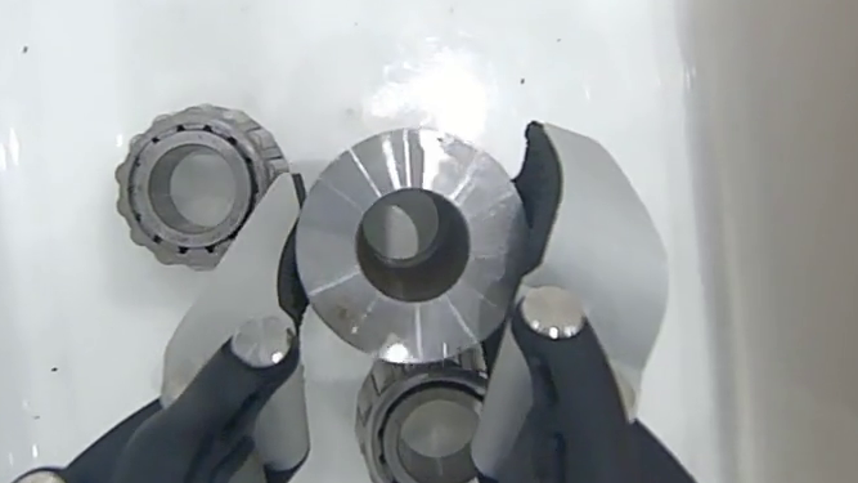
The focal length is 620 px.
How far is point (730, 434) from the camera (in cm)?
14.5
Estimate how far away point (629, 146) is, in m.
0.146
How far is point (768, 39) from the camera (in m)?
0.128
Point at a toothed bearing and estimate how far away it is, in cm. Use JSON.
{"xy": [188, 224], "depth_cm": 14.0}
